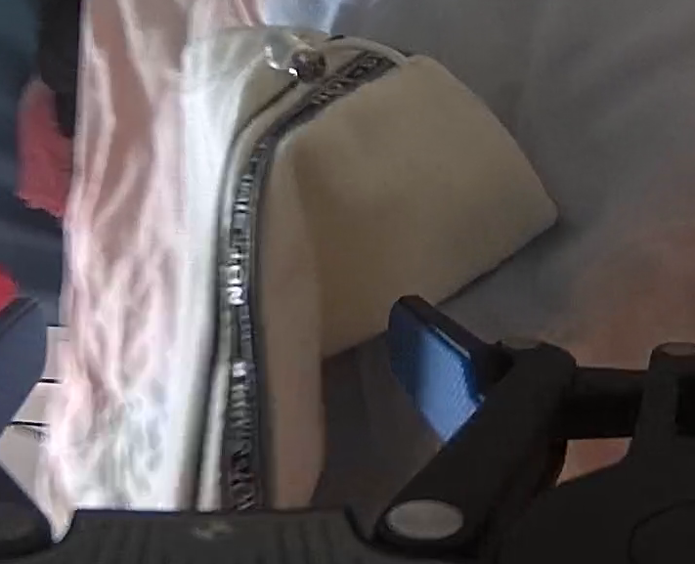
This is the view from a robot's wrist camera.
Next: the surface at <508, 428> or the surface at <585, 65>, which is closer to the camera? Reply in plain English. It looks like the surface at <508, 428> is nearer.
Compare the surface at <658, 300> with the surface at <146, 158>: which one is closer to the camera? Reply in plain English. The surface at <658, 300>.
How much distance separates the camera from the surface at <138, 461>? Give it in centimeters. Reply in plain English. Around 46.8 cm.
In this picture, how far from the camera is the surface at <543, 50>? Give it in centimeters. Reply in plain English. That's 18.0 cm.
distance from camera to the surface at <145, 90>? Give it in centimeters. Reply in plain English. The surface at <145, 90> sits about 48.3 cm away.
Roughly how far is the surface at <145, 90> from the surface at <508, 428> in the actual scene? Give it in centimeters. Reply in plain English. Around 45.7 cm, point to point.
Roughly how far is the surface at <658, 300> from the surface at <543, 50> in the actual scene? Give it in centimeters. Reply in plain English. Around 7.3 cm, point to point.
